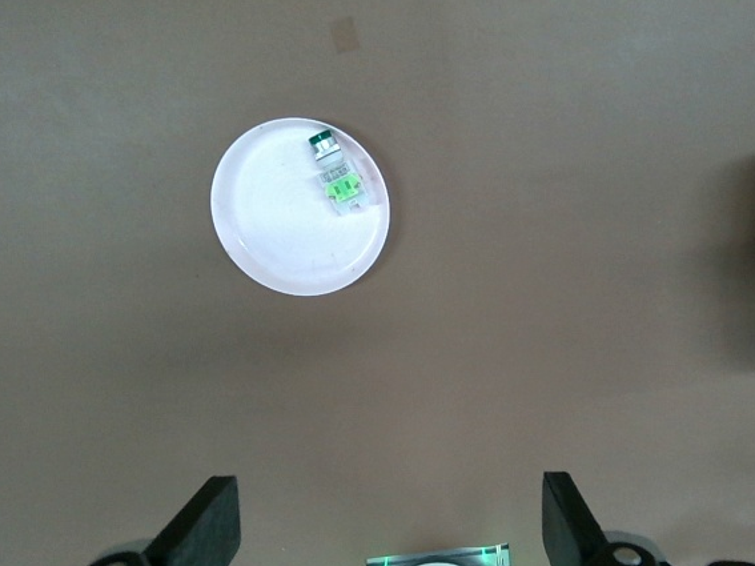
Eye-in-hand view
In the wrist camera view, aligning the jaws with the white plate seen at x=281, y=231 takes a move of 14.7cm to the left and 9.2cm up.
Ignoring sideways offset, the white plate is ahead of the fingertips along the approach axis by 40.2cm.
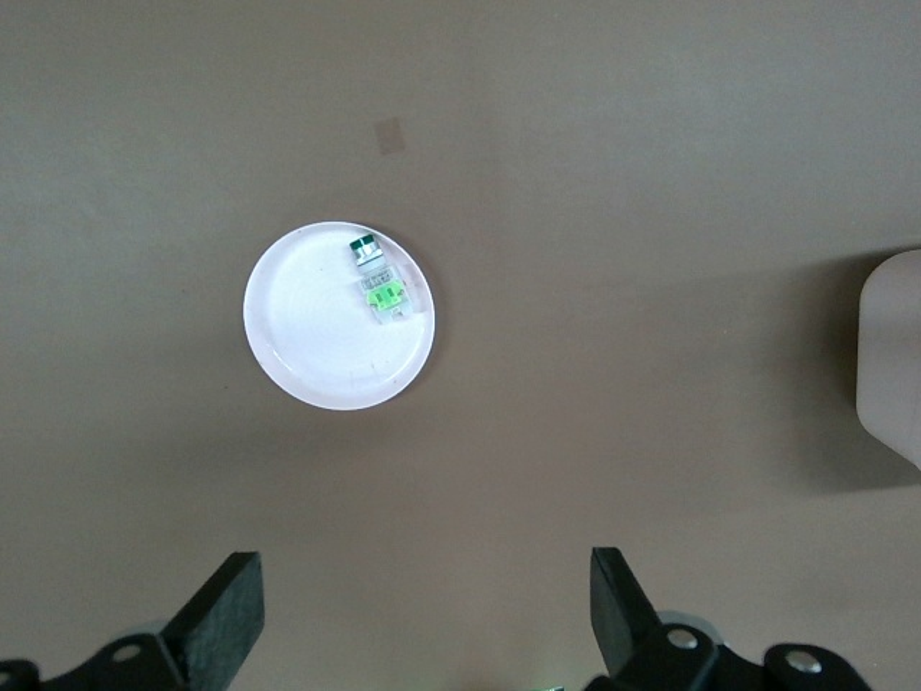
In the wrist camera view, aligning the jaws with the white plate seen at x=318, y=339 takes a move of 13.7cm to the left and 4.0cm up.
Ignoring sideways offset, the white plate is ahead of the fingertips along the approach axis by 40.1cm.
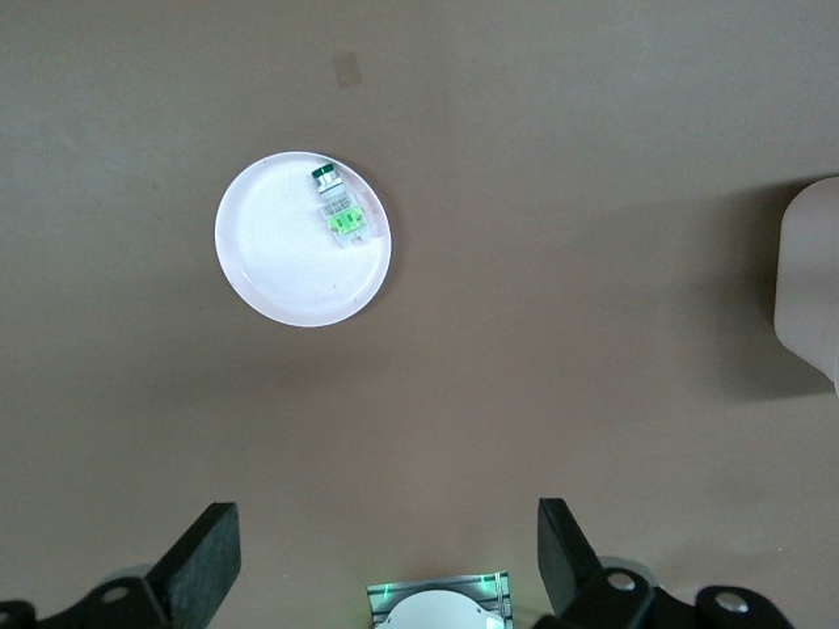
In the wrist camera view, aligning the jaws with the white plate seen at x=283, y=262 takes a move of 14.4cm to the left and 9.0cm up.
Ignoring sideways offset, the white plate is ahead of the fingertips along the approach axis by 40.2cm.
